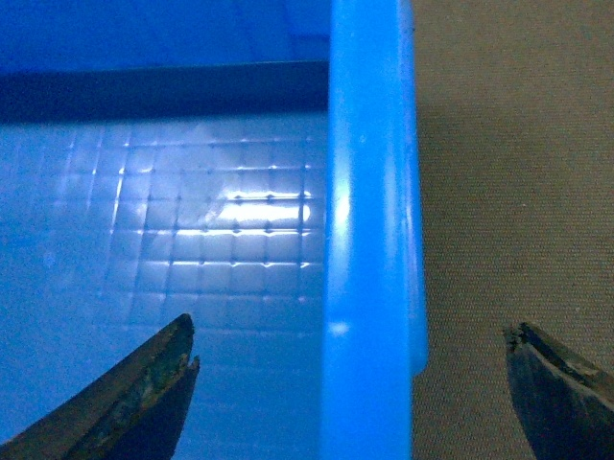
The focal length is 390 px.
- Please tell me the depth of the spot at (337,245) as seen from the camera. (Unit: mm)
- It's roughly 74 millimetres from the lens.
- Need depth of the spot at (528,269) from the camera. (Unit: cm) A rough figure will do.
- Maybe 23 centimetres.
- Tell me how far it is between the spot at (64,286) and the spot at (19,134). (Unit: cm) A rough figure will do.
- They're about 13 centimetres apart.
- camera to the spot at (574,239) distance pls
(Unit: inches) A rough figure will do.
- 9 inches from the camera.
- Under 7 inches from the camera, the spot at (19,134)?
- No.
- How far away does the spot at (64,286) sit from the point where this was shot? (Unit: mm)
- Maybe 250 millimetres.
